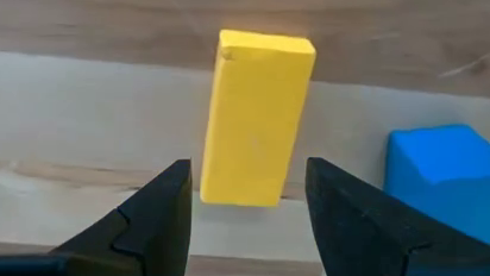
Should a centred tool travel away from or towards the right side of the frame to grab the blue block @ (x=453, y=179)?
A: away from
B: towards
B
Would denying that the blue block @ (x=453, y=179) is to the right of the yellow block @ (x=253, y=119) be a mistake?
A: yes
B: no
A
